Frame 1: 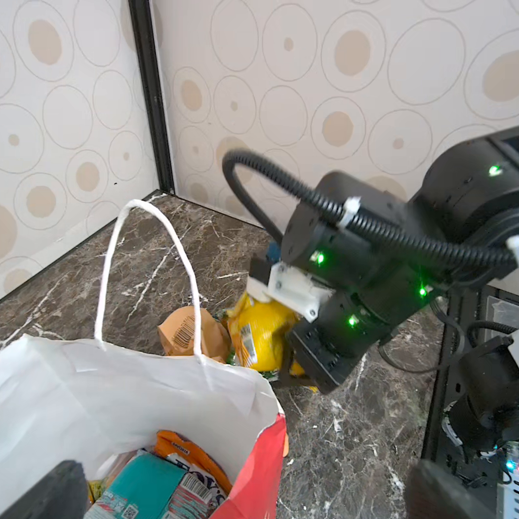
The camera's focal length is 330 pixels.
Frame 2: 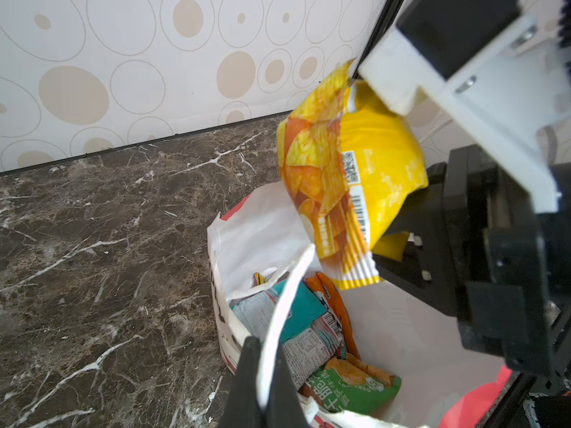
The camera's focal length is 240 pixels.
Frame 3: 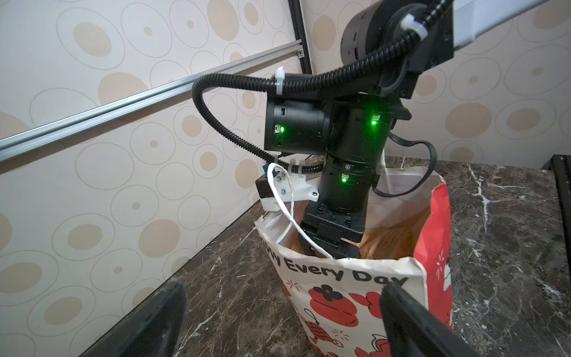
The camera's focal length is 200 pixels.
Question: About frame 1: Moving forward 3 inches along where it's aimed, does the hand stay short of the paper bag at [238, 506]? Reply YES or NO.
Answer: NO.

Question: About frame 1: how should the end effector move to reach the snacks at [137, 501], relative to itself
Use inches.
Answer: Left: 4.2 inches, down: 9.3 inches, forward: 5.8 inches.

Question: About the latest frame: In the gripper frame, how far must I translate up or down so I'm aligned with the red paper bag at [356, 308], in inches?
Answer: Down: 4.3 inches.

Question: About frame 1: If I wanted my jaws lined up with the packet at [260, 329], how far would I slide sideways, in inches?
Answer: Right: 0.7 inches.

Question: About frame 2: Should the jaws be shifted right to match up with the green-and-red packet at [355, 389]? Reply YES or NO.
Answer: YES.

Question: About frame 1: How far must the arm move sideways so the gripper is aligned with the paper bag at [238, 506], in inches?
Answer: Left: 0.1 inches.

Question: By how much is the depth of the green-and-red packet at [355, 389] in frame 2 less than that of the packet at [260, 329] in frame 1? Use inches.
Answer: 3.3 inches.

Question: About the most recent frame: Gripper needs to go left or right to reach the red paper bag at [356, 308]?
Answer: Right.

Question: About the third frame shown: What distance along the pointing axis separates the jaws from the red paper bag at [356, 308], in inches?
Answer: Approx. 2.4 inches.

